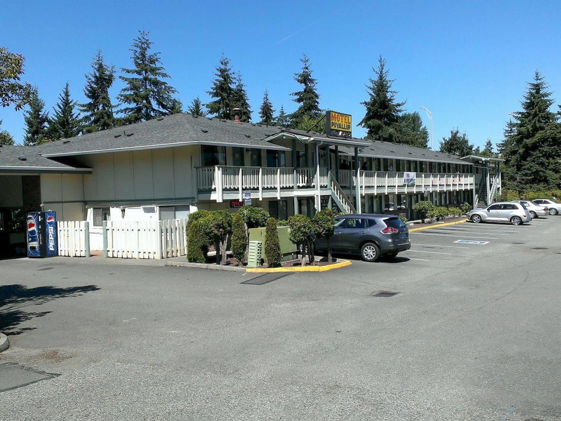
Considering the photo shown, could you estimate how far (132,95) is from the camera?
167ft

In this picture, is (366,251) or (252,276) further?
(366,251)

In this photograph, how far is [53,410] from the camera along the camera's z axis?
5.27 metres

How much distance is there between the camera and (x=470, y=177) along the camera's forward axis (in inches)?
2158

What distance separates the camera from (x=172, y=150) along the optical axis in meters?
22.1

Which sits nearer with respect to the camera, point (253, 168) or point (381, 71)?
point (253, 168)

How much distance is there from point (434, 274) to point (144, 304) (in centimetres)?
846

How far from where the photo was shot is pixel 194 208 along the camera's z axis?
70.3ft

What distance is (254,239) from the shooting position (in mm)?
16559

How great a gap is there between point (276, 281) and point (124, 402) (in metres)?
8.68

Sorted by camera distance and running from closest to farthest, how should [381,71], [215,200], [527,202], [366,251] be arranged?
[366,251] → [215,200] → [527,202] → [381,71]

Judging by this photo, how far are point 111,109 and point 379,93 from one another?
3576cm

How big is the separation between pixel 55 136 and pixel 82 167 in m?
33.6

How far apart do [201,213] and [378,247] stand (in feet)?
20.2

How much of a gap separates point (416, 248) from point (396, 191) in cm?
1644

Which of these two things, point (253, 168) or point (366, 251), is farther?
point (253, 168)

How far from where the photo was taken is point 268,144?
25322mm

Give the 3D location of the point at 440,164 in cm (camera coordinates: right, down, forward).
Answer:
(1607, -465, 5281)

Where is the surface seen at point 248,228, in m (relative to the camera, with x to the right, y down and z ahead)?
(-1.15, 0.64, 18.60)

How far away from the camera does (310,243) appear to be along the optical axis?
1678 centimetres

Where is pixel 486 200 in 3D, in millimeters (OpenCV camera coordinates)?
(22522, -1089, 57664)

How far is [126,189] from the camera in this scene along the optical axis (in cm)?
2347

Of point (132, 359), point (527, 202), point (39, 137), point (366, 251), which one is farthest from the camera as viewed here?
point (39, 137)
